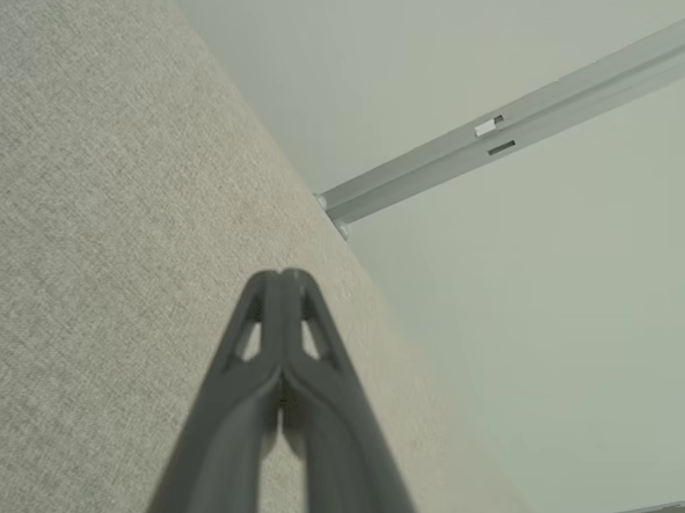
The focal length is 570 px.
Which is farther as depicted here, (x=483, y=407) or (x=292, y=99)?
(x=483, y=407)

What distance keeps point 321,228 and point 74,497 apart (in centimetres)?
27.0

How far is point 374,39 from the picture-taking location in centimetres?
60.9

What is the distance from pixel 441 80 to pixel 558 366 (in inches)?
20.41

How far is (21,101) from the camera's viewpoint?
191mm

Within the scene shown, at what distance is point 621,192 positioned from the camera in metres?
0.72

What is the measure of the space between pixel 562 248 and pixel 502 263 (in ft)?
0.25

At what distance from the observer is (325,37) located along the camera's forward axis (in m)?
0.61

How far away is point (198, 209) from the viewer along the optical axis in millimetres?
267

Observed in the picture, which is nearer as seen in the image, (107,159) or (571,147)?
(107,159)

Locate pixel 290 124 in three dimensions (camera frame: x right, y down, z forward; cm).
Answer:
(-6.2, -15.9, 67.7)

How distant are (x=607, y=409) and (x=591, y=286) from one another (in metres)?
0.28

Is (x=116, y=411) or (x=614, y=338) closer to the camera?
(x=116, y=411)

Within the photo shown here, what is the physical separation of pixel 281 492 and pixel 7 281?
5.76 inches

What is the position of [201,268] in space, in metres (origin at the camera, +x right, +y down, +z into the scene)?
(-0.063, 0.005, 0.250)

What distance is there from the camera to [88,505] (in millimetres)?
159

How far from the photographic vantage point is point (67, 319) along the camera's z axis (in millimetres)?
175

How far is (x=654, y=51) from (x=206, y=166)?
0.52 metres

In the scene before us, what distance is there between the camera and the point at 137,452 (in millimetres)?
182

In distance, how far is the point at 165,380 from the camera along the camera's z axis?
0.674 feet

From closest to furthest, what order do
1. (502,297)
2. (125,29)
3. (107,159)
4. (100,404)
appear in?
(100,404) < (107,159) < (125,29) < (502,297)

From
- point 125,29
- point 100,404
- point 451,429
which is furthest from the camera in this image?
point 451,429

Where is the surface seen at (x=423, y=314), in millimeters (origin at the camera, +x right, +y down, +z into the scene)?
(121, 87, 876)
